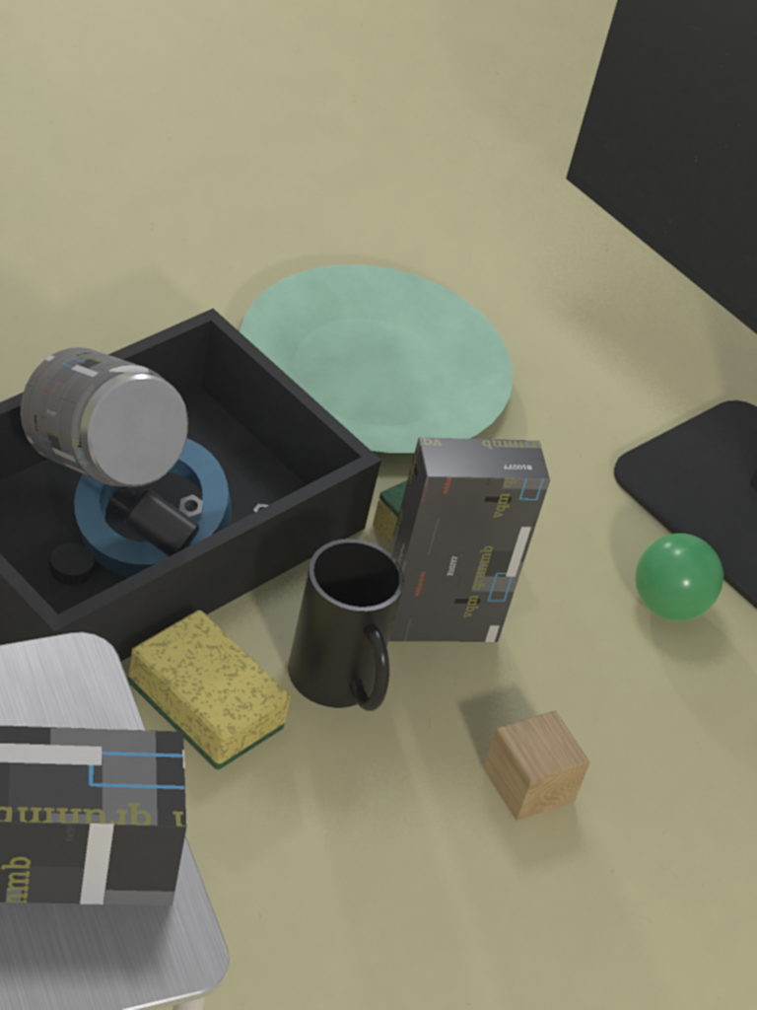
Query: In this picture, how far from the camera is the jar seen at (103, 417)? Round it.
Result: 1.5 metres
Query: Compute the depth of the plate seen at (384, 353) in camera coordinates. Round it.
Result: 1.8 metres
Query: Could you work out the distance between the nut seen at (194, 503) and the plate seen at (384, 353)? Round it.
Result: 0.3 metres
